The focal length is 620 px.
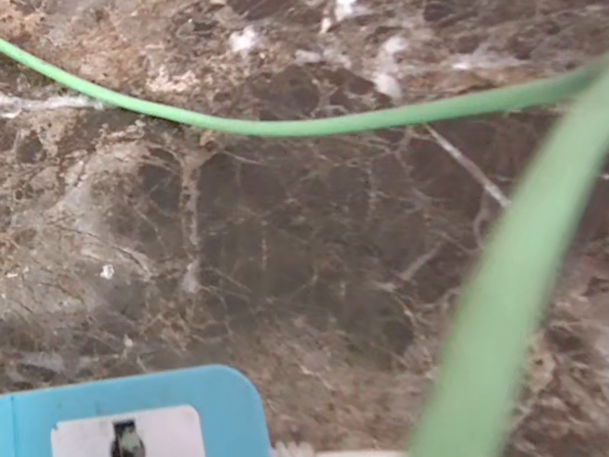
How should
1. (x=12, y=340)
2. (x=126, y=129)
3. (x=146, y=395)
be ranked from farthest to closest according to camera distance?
(x=126, y=129) > (x=12, y=340) > (x=146, y=395)

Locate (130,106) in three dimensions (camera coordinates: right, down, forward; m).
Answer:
(-0.052, -0.035, 0.186)

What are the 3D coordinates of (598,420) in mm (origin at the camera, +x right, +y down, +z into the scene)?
(67, 44, 193)

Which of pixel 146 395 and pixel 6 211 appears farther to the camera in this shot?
pixel 6 211

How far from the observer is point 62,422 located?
13.4cm

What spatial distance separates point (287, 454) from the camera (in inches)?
6.67

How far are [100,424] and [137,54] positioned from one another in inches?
4.35

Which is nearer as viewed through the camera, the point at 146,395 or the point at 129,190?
the point at 146,395

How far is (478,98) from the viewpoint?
0.210 meters

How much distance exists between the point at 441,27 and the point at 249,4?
2.27 inches

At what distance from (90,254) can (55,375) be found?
3.4 centimetres

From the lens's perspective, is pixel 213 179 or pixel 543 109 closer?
pixel 213 179

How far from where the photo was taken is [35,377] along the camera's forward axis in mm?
163

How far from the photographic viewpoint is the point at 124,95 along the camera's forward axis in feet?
0.610

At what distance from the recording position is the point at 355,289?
18.8 cm

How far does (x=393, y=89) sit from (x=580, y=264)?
0.065m

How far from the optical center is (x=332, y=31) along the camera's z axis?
0.208 metres

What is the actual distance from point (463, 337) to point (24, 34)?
0.152 m

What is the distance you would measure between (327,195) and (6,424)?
4.25 inches

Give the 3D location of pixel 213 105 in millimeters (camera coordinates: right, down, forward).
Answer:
(-28, -35, 194)

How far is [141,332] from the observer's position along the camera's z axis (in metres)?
0.172

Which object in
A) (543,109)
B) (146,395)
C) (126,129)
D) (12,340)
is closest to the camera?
(146,395)

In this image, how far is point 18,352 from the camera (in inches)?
6.42
